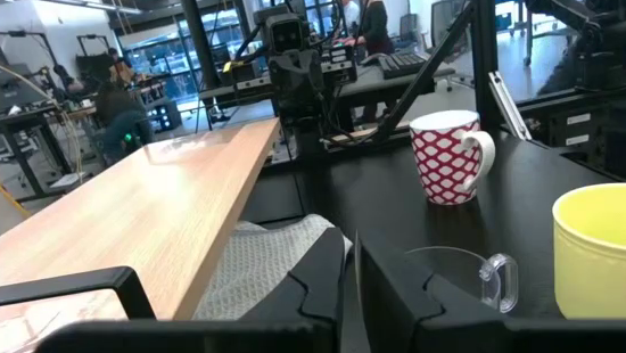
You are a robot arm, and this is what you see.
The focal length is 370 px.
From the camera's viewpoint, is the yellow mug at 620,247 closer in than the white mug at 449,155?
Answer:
Yes.
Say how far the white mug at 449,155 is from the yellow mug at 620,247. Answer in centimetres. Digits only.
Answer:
24.1
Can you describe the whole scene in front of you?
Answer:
My black gripper is over a dark tabletop that holds a patterned mug, a clear cup and a yellow cup, with a light wooden board and a grey cloth to the left. Behind the table is a busy workspace with robotic equipment, a keyboard, people and large windows.
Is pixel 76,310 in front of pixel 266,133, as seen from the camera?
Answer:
Yes.
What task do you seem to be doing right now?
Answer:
I seem to be getting ready to handle the cups on the table, though I'm not holding any of them yet.
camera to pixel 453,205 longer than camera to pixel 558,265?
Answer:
Yes.
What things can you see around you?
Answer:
I can see a red and white mug, a clear cup, a yellow cup, a grey cloth, a wooden board, a keyboard, robotic equipment and some people.
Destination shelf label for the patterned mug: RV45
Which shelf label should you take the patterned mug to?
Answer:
Shelf RV45.
